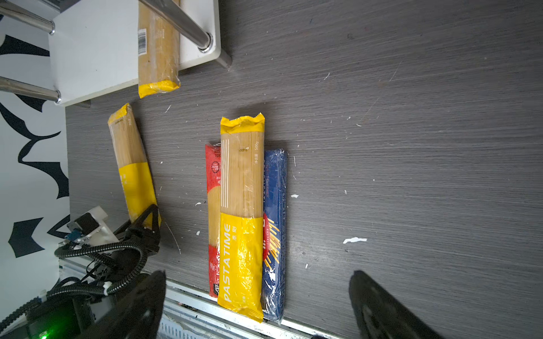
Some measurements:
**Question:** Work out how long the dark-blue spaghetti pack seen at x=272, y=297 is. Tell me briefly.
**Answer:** About 0.272 m.

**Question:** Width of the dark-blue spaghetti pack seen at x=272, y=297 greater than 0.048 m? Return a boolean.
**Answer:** False

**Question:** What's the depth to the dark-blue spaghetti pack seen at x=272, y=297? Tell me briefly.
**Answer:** Roughly 0.322 m from the viewpoint.

